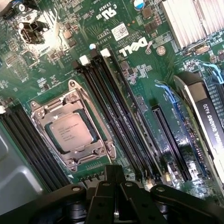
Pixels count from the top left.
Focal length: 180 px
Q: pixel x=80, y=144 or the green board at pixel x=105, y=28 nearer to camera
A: The green board at pixel x=105, y=28.
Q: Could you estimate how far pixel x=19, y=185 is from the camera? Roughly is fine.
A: 9 inches.
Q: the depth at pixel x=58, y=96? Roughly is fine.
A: 8 inches.
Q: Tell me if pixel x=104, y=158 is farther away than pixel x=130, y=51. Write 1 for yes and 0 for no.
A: 1
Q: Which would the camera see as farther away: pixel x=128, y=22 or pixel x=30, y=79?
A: Pixel x=30, y=79.
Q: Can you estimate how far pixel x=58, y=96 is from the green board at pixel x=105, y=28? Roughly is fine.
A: 3 inches.
